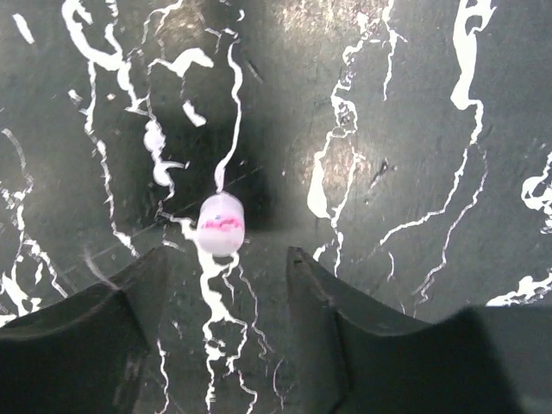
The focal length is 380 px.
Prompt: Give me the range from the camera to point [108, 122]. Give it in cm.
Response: 15 cm.

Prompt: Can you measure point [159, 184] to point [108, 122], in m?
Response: 0.03 m.

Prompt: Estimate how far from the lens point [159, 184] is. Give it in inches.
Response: 6 in.

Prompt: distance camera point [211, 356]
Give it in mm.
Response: 208 mm.

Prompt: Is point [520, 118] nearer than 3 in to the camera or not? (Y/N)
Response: N.

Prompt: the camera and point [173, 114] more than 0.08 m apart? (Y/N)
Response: Y.

